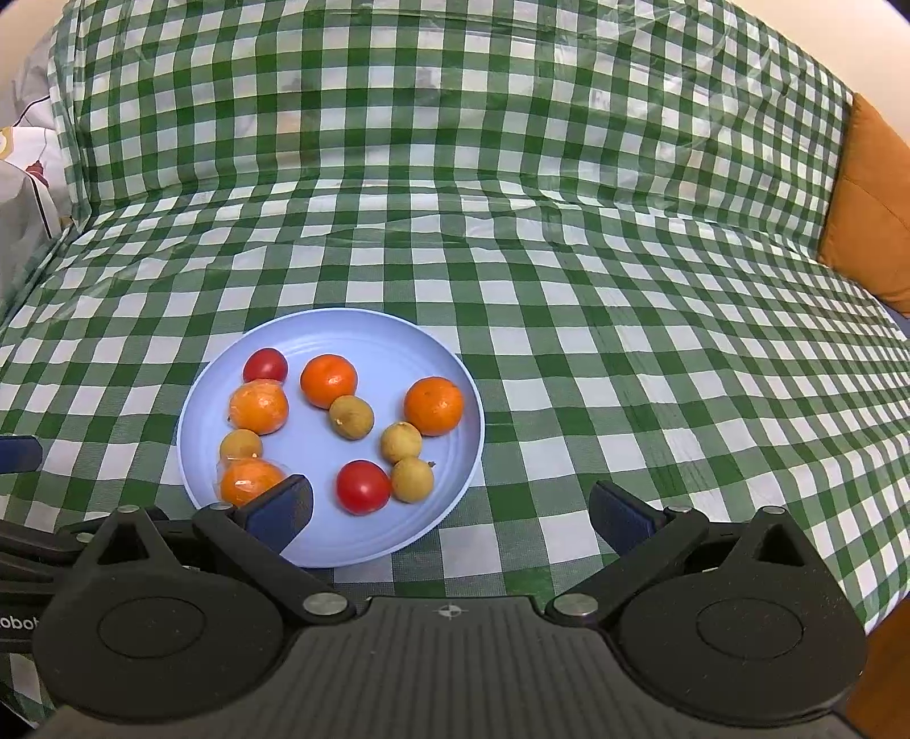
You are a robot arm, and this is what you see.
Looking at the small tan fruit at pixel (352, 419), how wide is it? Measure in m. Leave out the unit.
0.030
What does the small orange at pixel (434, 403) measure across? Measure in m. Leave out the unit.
0.038
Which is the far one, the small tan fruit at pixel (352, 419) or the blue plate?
blue plate
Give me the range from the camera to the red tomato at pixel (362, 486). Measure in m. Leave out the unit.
0.229
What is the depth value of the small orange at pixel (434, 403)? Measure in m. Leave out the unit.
0.264
